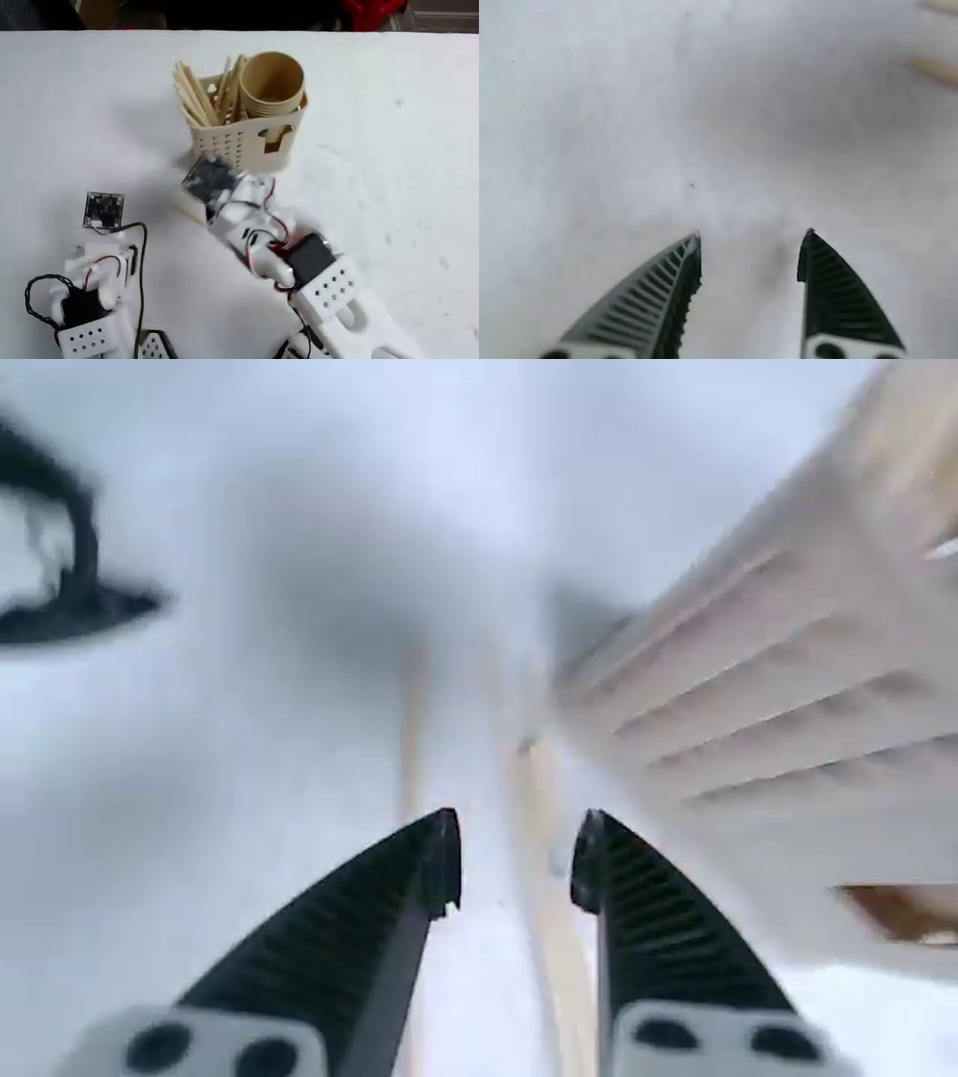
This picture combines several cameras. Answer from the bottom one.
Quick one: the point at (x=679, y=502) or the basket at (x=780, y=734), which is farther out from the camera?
The point at (x=679, y=502)
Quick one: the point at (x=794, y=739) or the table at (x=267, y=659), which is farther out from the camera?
The table at (x=267, y=659)
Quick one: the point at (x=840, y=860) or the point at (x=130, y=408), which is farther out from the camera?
The point at (x=130, y=408)
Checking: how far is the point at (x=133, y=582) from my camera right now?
22.1 cm
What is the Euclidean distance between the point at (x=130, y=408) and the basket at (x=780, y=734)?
23.9 cm
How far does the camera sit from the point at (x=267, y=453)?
24.5 cm
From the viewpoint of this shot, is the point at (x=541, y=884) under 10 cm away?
No
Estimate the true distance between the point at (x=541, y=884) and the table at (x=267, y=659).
12.0 cm
